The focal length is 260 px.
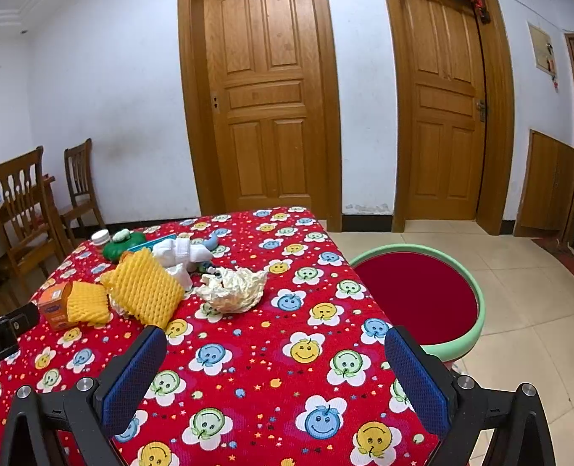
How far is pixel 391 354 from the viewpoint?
0.10 meters

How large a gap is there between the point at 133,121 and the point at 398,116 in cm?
180.0

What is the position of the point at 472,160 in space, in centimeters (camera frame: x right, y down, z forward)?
(146.6, -60.5, 161.5)

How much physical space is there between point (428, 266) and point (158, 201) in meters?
1.88

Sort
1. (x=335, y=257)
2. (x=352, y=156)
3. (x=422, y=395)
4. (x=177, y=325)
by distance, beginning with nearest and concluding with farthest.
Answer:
(x=422, y=395), (x=177, y=325), (x=335, y=257), (x=352, y=156)

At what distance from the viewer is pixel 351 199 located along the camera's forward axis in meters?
1.64

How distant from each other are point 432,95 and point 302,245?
178.7 cm

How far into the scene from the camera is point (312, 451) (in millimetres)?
128

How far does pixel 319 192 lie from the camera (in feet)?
6.04

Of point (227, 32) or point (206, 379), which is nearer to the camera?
point (206, 379)

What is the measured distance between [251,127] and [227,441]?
1819 millimetres

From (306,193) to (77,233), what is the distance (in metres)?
2.19

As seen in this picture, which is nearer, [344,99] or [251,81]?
[344,99]

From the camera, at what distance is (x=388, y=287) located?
17.89 inches

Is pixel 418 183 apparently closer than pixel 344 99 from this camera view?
No

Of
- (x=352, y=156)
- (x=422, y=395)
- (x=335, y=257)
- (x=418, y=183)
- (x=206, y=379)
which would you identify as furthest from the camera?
(x=418, y=183)

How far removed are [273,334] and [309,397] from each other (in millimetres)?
78

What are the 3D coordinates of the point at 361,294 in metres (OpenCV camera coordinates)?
(0.085, 0.070, 0.283)

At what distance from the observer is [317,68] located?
147.4cm

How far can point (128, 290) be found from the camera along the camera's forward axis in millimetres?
223

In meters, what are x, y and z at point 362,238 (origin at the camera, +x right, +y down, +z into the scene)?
(0.491, 0.030, 1.644)

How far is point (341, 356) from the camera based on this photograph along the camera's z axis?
204mm

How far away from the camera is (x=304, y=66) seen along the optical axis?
4.863ft
